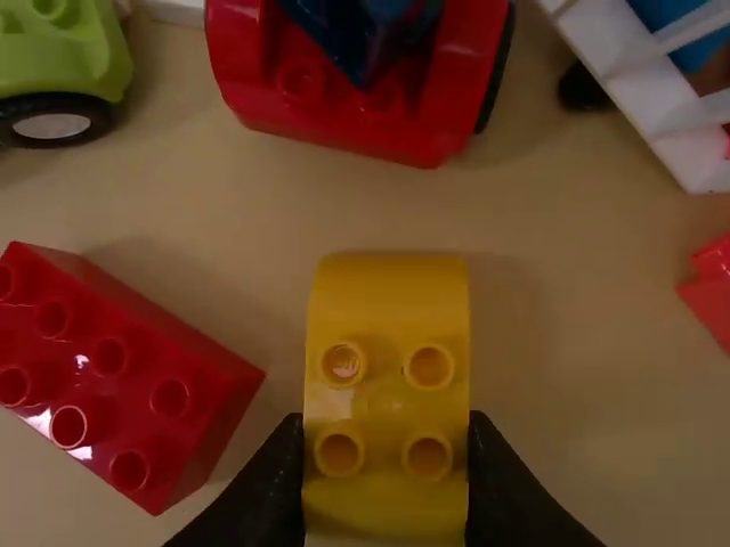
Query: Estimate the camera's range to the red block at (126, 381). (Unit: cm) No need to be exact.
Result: The camera is 9cm from the red block at (126, 381).
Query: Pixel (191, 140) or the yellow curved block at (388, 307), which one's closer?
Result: The yellow curved block at (388, 307), by the look of it.
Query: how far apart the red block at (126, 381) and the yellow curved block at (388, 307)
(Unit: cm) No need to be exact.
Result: 6cm
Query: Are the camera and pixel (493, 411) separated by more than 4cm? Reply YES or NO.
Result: YES
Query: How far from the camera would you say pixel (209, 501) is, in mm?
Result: 110mm.
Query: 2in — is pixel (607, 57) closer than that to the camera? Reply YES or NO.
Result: NO
